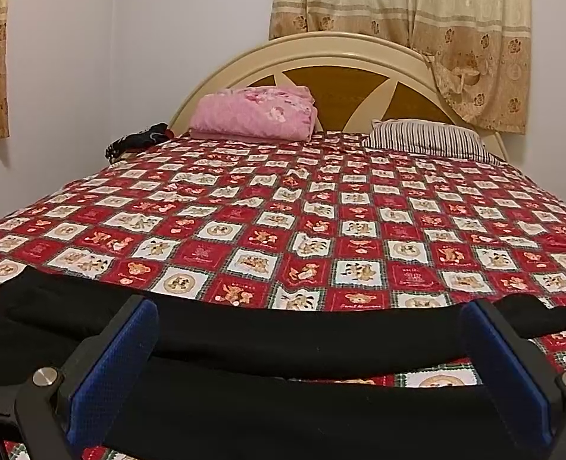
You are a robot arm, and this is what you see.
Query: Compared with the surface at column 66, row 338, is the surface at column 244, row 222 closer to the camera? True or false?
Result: false
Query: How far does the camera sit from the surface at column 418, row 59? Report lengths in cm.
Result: 167.6 centimetres
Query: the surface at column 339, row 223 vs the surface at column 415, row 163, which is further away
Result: the surface at column 415, row 163
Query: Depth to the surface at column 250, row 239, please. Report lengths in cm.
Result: 70.3 centimetres
